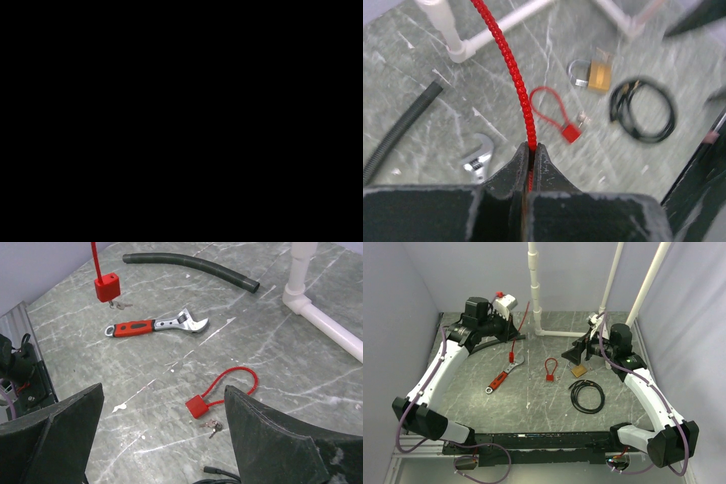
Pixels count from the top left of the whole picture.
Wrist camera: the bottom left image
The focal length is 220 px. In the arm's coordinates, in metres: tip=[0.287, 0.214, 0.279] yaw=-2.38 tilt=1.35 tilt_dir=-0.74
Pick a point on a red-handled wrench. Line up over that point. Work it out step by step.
Red-handled wrench: pixel (155, 327)
Going straight down, the gripper lands at: (212, 440)
Offset right in the image ≈ -0.108 m
Offset up in the image ≈ 0.248 m
Image right, in the arm's axes = (cos(yaw), sin(yaw)) = (cos(-2.38), sin(-2.38)) = (-0.724, -0.690)
Image up, in the arm's axes = (-sin(yaw), cos(yaw)) = (0.690, -0.724)
Move = offset right × image right + offset up × image up = -0.108 × (-0.724, -0.690) + 0.248 × (0.690, -0.724) = (0.249, -0.105) m
Target = tip + move = (0.287, 0.214) + (0.249, -0.105) = (0.536, 0.109) m
Distance to move = √(0.249² + (-0.105)²) = 0.270 m
Lined up already (within 0.02 m)? 0.270 ≥ 0.02, so no
